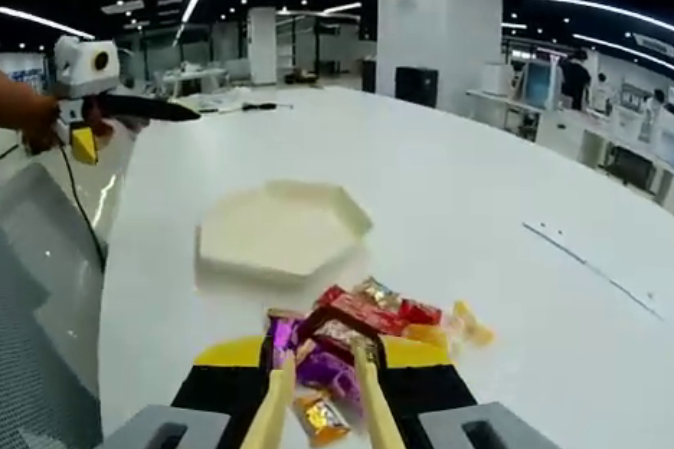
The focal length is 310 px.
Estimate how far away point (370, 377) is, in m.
0.08
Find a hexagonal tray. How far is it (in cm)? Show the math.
Location: (281, 229)
Opposite edges: (202, 223), (364, 235)
Size in the image = √((364 - 202)² + (235 - 223)²) = 162 px
Physical size ≈ 20.7 cm
Distance = focal length × physical size / size in the image = 310 × 20.7 / 162 = 39.6 cm
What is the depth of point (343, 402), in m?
0.19
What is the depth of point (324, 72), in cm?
577.8
